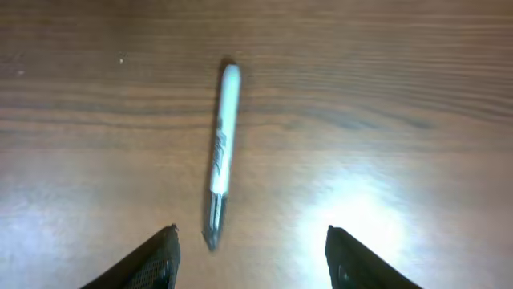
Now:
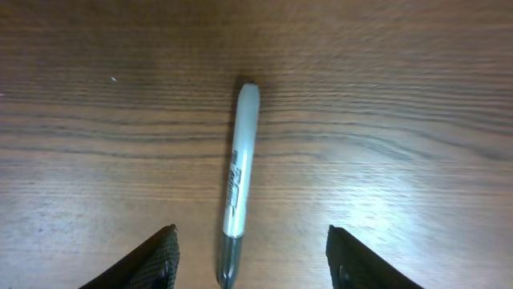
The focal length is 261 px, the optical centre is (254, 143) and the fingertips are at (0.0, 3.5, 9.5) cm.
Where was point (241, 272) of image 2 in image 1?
[225, 231]
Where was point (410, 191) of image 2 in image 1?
[361, 155]
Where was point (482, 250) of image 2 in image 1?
[425, 207]
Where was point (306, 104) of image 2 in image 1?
[277, 82]
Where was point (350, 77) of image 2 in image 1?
[311, 61]
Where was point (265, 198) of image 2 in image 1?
[244, 162]
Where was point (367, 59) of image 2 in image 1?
[323, 48]
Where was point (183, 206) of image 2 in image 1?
[177, 171]
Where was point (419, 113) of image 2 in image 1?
[363, 91]
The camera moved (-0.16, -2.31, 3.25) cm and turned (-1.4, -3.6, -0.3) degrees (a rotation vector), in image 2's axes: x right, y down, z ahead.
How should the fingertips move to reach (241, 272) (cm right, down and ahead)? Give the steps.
In image 1: (225, 231)
Lens distortion: small
Corrected for the turn = (225, 231) rotated by (1.4, 3.6, 0.3) degrees = (241, 223)
Parallax in y = 223 − 272 = -49 px
Pixels from centre = 223 − 143 = 80 px
Depth = (focal length × move down − pixels from centre × move ahead) ÷ parallax = (261 × (-2.31) − 80 × 3.25) ÷ (-49) = (-602.91 − 260) ÷ (-49) = -862.91 ÷ (-49) = 17.6 cm
Right of the camera = (x − centre x) × depth ÷ focal length = (241 − 254) × 17.6 ÷ 261 = -0.9 cm
Down from the camera = (y − centre y) × depth ÷ focal length = (272 − 143) × 17.6 ÷ 261 = 8.7 cm
From the fingertips = (right, down, depth) − fingertips = (-0.9, 8.7, 17.6) − (0.0, 3.5, 9.5) = (-0.9, 5.2, 8.1) cm
Would closing now pinch that exact spot? no
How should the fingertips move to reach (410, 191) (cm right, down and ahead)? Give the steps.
In image 1: (361, 155)
Lens distortion: small
Corrected for the turn = (361, 155) rotated by (1.4, 3.6, 0.3) degrees = (381, 149)
Parallax in y = 149 − 191 = -42 px
Pixels from centre = 149 − 143 = 6 px
Depth = (focal length × move down − pixels from centre × move ahead) ÷ parallax = (261 × (-2.31) − 6 × 3.25) ÷ (-42) = (-602.91 − 19.5) ÷ (-42) = -622.41 ÷ (-42) = 14.8 cm
Right of the camera ≈ 9.0 cm
Down from the camera ≈ 2.7 cm
From the fingertips = (right, down, depth) − fingertips = (9.0, 2.7, 14.8) − (0.0, 3.5, 9.5) = (9.0, -0.8, 5.3) cm
Would closing now pinch that exact spot? no
